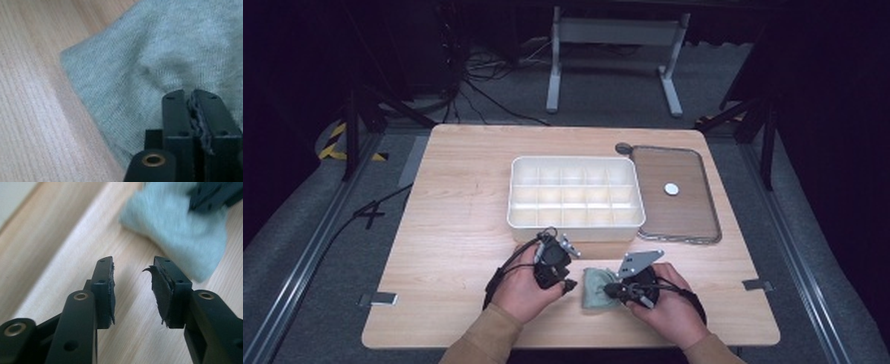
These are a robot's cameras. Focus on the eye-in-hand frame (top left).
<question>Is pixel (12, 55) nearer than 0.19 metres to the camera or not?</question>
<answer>Yes.</answer>
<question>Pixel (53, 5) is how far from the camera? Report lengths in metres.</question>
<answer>0.152 metres.</answer>
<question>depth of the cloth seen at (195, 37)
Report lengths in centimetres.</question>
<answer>9.1 centimetres.</answer>
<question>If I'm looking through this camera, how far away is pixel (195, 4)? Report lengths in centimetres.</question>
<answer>9.2 centimetres.</answer>
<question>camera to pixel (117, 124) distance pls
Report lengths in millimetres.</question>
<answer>95 millimetres.</answer>
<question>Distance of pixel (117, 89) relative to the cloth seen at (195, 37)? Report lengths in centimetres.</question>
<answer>3.1 centimetres.</answer>
